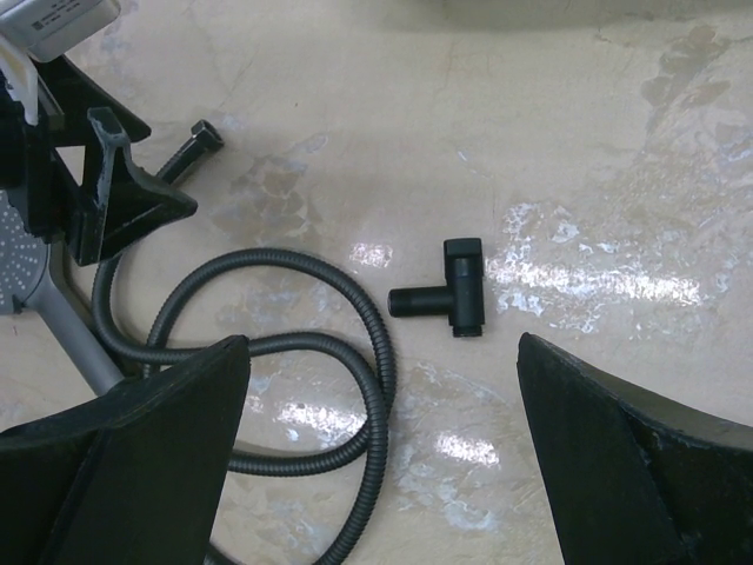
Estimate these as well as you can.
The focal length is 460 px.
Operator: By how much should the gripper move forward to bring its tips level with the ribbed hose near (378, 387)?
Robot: About 6.7 centimetres, forward only.
